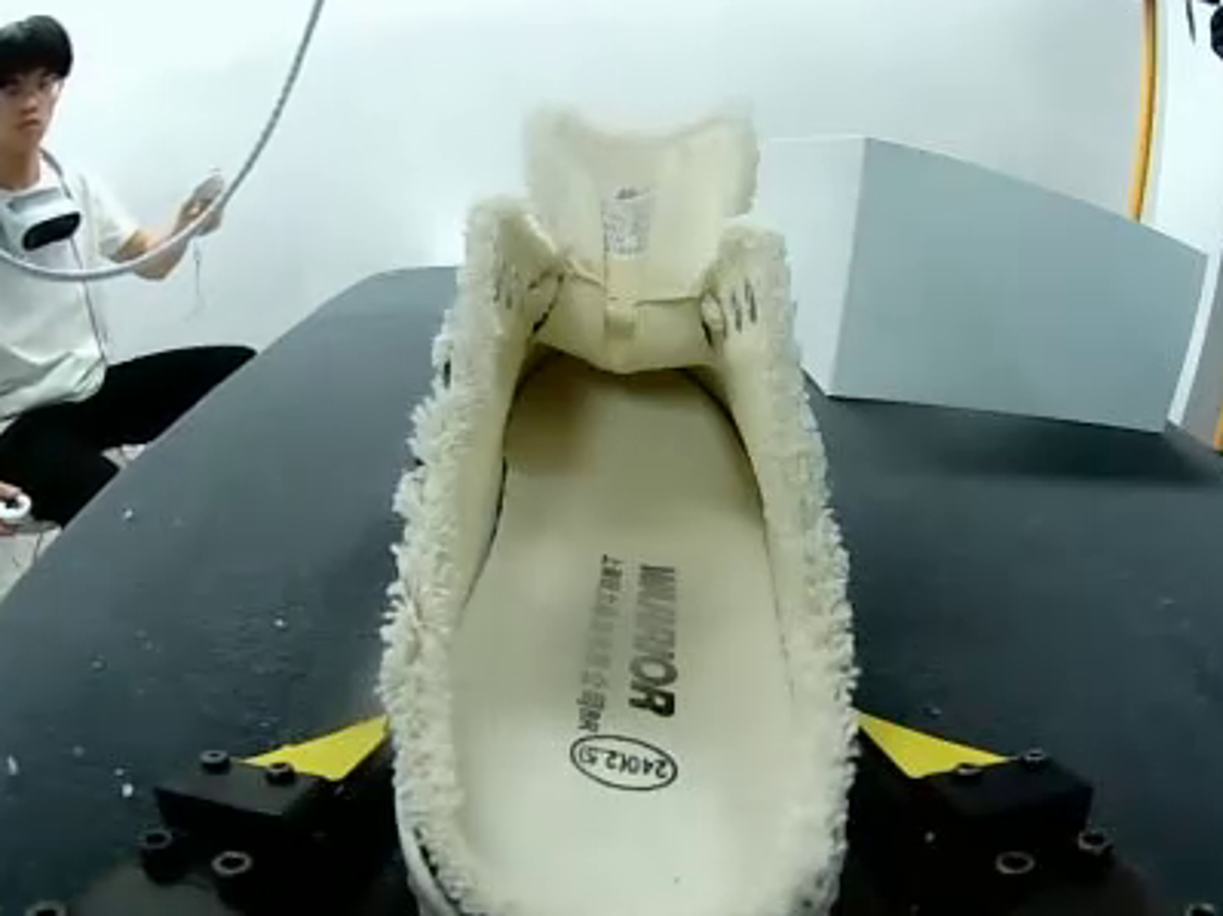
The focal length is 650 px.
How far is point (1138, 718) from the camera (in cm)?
13.4
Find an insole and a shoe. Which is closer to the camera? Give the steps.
Insole: pixel (629, 767), depth ≈ 9.4 cm
Shoe: pixel (620, 666), depth ≈ 11.4 cm
Comparison: 9.4 < 11.4
Closer: insole
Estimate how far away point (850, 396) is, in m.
0.34
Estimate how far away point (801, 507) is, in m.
0.11
